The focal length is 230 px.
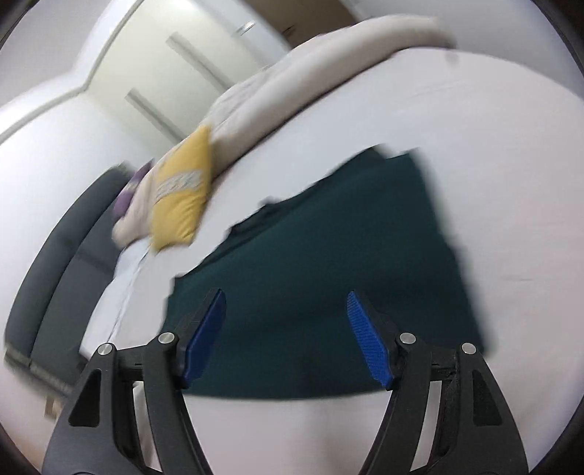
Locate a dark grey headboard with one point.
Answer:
(57, 263)

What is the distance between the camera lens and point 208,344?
80 millimetres

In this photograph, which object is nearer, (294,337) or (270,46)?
(294,337)

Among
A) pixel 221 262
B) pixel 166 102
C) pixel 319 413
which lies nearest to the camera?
pixel 319 413

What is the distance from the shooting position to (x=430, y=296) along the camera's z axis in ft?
0.434

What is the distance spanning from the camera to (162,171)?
63.5cm

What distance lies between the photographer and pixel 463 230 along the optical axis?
135mm

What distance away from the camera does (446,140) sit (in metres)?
0.183

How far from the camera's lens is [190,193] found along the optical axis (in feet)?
2.004

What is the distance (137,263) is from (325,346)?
3.727 feet

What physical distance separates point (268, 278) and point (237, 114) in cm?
56.5

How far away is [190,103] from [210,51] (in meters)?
0.590

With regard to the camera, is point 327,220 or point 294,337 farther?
point 327,220

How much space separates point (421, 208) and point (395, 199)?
0.029 metres

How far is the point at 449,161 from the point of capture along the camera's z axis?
0.558 ft

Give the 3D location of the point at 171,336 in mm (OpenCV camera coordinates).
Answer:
(-43, 36, 67)

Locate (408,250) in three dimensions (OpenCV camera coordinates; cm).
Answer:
(9.1, 1.0, 16.0)

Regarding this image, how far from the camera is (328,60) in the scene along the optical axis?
458mm
